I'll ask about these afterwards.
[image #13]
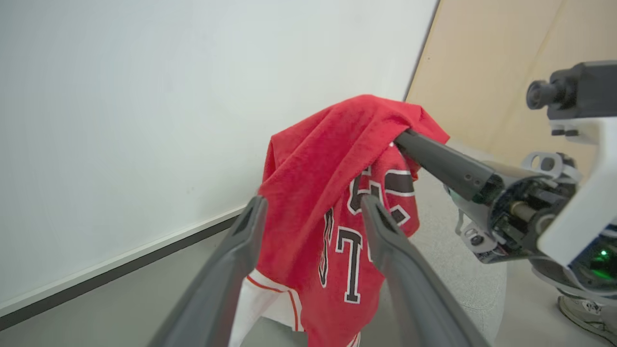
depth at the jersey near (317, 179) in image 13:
18.0 cm
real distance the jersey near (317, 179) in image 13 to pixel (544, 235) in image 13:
13.4 cm
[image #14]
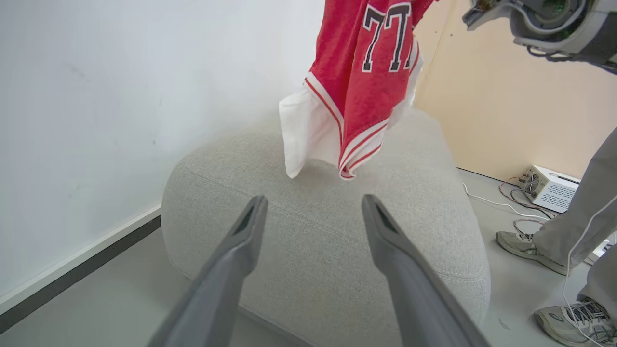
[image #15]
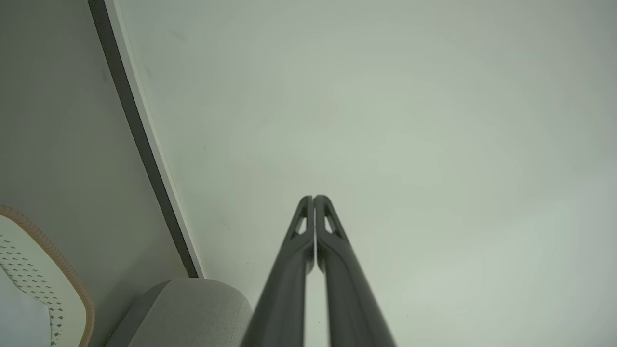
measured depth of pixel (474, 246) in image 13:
16.3 cm
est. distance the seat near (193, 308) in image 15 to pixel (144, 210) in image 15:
32.9 cm
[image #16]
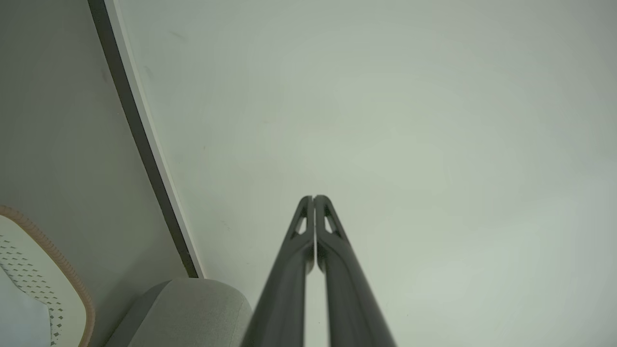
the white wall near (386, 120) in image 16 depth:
61.1 cm
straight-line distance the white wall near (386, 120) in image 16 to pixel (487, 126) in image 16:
27.0 cm
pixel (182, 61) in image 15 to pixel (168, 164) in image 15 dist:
29.8 cm
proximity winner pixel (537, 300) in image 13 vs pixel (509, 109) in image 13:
pixel (537, 300) in image 13
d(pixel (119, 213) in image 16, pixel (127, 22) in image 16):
46.7 cm
